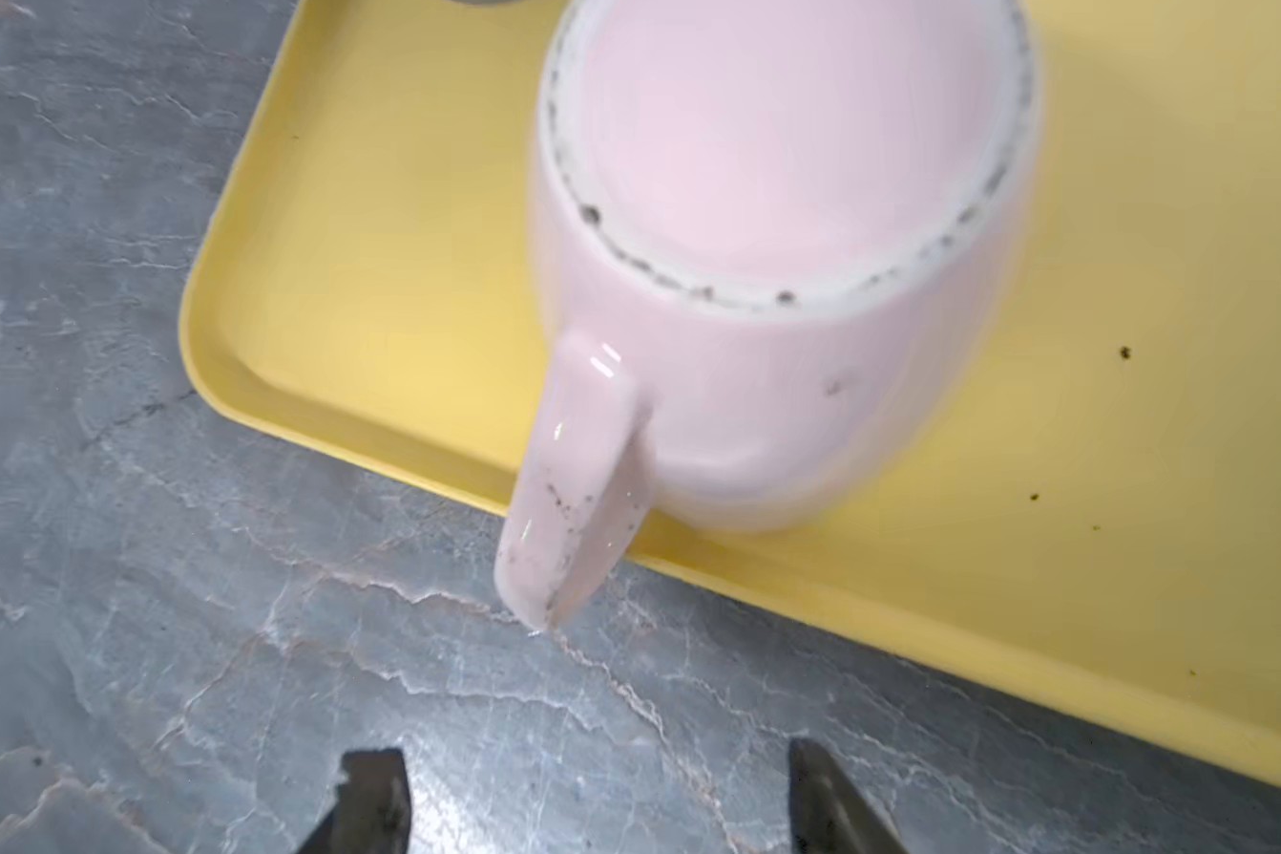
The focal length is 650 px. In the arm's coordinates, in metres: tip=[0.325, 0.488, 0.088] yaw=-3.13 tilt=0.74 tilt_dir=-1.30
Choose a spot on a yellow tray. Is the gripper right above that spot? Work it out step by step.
Yellow tray: at (1195, 313)
Where the gripper would land: (652, 703)
Error right in the picture ~ 0.130 m
Error up in the picture ~ 0.082 m
Picture right, in the arm's axes = (cos(yaw), sin(yaw)) = (cos(-3.13), sin(-3.13)) = (-1.000, -0.012)
Picture up, in the arm's axes = (-sin(yaw), cos(yaw)) = (0.012, -1.000)
Move = error right * picture right + error up * picture up = 0.130 * (-1.000, -0.012) + 0.082 * (0.012, -1.000) = (-0.129, -0.084) m
Goal = tip + move = (0.325, 0.488) + (-0.129, -0.084) = (0.196, 0.404) m
Distance to move = sqrt((-0.129)**2 + (-0.084)**2) = 0.154 m
Lined up (within 0.02 m)? 0.154 >= 0.02, so no
